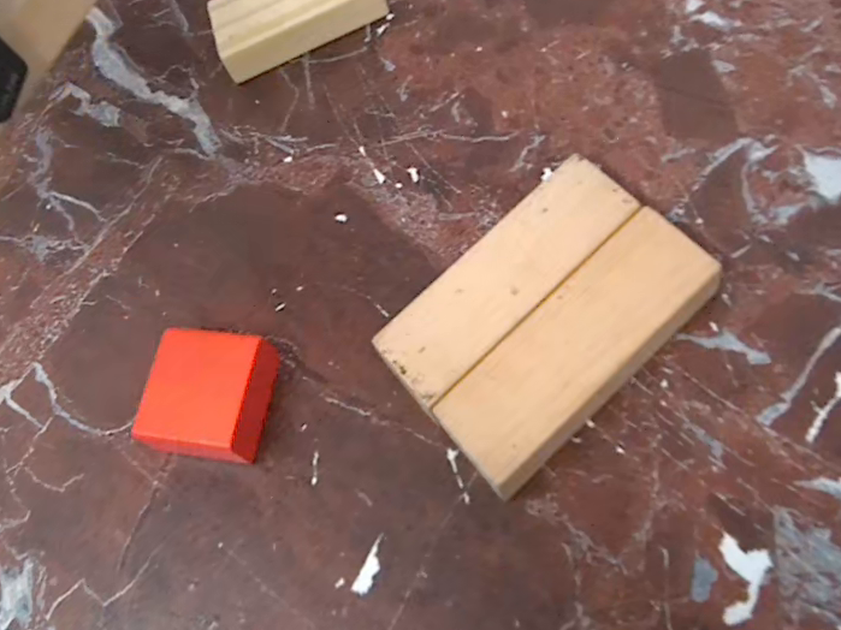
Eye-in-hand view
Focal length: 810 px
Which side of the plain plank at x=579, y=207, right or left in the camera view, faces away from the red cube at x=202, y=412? right
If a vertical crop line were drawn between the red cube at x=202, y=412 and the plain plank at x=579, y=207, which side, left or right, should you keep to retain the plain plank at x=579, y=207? right
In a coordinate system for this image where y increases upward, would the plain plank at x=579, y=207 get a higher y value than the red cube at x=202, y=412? yes
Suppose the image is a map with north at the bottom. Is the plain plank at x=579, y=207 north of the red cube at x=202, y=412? no
